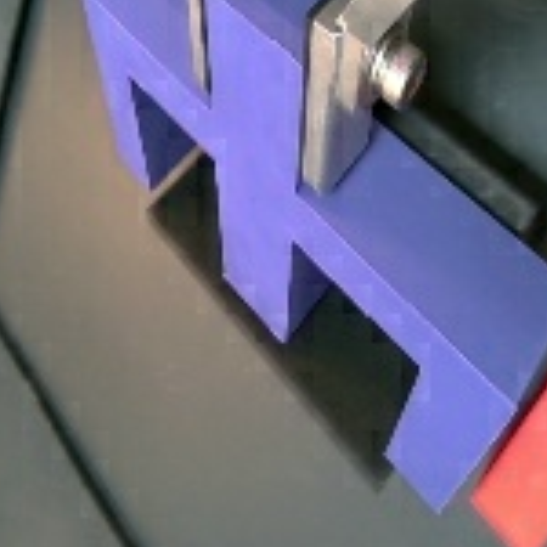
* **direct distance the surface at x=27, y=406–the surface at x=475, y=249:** 28.8 cm.
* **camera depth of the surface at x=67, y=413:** 33.6 cm.
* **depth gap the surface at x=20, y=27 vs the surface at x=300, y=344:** 11.3 cm.
